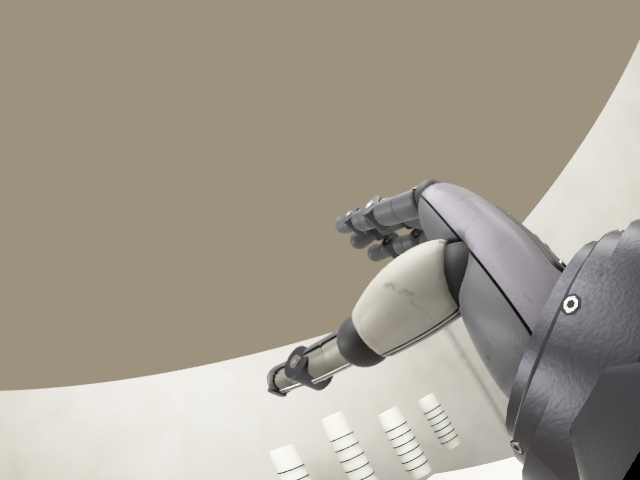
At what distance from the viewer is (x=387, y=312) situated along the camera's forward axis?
81 mm

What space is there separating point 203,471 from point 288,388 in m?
1.619

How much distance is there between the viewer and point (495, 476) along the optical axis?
2.026 ft

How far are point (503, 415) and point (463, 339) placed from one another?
0.721 metres

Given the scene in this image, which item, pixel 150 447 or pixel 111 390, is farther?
pixel 111 390

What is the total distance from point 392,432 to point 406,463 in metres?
0.175

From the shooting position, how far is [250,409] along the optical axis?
4.799 feet

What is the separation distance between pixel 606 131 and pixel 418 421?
2070mm

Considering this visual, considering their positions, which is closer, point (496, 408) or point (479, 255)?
point (479, 255)

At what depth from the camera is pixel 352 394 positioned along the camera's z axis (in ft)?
5.553

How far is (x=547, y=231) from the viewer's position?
1469 mm

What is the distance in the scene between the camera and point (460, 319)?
2.130 meters

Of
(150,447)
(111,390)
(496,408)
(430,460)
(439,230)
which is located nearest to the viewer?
(439,230)

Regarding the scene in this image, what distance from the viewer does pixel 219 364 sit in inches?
62.61

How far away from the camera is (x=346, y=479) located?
1.303m

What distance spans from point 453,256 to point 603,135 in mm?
1875

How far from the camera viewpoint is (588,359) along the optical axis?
0.094 feet

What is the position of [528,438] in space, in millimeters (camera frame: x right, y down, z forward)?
(38, 36, 37)

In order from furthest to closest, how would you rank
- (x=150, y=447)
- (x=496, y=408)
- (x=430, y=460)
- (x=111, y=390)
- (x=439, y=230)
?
(x=496, y=408), (x=430, y=460), (x=111, y=390), (x=150, y=447), (x=439, y=230)

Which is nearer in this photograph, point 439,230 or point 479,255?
point 479,255

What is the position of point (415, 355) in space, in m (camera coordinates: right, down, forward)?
(0.691, 0.835, 2.013)

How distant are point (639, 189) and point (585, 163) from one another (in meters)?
0.360

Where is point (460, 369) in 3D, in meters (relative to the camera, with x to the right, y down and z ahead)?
(1.081, 0.996, 2.017)
